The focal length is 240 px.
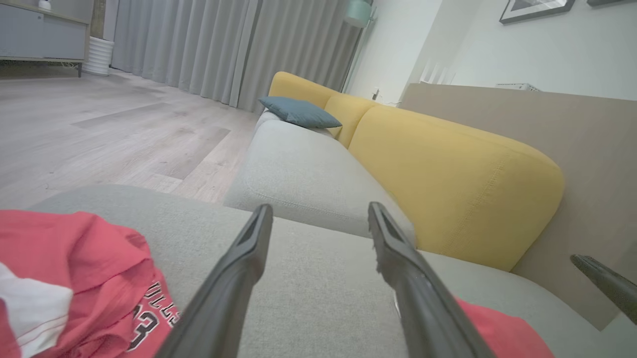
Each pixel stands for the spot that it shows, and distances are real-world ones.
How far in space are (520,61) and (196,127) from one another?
2212mm

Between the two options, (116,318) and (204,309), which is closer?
(204,309)

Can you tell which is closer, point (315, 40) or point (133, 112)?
point (133, 112)

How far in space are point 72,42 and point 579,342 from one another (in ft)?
11.08

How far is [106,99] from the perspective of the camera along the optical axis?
184.1cm

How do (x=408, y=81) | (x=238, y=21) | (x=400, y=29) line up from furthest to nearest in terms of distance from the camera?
(x=238, y=21) → (x=400, y=29) → (x=408, y=81)

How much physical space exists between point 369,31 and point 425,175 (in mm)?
2926

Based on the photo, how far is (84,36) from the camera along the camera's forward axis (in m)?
2.06

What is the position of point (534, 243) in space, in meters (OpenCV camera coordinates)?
(0.676, 0.168, 0.739)

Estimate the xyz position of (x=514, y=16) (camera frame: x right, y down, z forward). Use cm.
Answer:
(111.0, -99.0, 131.4)

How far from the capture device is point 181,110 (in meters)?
2.35

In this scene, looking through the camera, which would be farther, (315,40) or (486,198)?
(315,40)

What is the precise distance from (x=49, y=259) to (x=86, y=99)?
7.375 ft

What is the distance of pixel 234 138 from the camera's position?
208.1 centimetres

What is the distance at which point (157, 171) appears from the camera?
1165mm

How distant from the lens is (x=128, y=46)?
299.0 cm

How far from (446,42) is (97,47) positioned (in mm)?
3211

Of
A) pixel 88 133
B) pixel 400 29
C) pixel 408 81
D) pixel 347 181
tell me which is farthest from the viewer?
pixel 400 29

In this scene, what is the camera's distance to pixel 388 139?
46.04 inches

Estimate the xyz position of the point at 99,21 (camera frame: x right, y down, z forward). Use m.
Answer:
(-2.232, -1.718, 2.320)

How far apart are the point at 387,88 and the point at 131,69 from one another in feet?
10.80

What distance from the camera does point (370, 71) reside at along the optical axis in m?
2.58

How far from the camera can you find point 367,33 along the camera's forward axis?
3076mm
